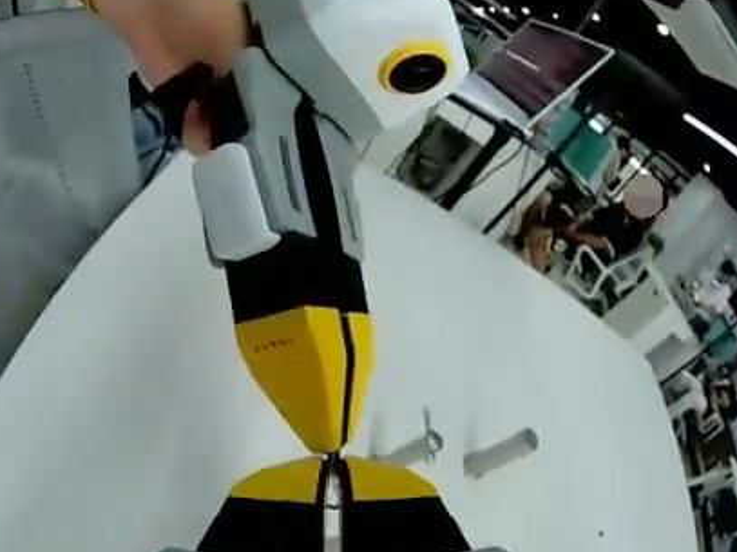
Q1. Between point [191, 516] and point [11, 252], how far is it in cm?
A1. 22.0 cm.

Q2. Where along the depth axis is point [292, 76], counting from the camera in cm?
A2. 11.9 cm.

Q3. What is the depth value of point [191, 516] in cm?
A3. 15.8 cm.

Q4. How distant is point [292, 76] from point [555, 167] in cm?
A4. 187.6 cm.

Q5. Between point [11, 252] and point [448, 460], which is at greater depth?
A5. Point [448, 460].

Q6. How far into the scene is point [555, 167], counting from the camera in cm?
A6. 167.2 cm.

